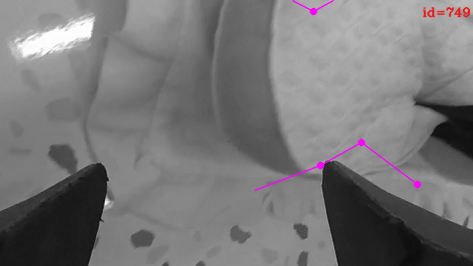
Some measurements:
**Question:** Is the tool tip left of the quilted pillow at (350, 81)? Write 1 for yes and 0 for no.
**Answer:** 1

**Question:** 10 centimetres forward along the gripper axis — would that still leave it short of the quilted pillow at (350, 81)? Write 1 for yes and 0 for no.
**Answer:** 0

